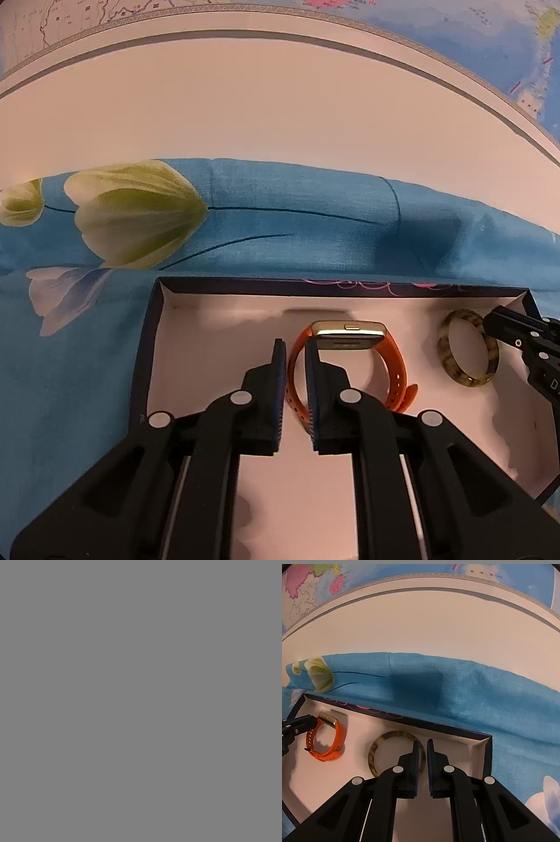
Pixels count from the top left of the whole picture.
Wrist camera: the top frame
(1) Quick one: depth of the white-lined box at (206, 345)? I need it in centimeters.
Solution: 13.8
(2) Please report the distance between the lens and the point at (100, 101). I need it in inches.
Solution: 4.7
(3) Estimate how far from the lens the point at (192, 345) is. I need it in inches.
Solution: 5.4
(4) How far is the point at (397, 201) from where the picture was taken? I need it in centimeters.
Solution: 18.7
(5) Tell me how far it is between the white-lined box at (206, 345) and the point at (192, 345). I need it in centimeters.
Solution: 0.8
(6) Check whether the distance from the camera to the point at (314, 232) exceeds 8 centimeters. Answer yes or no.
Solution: yes
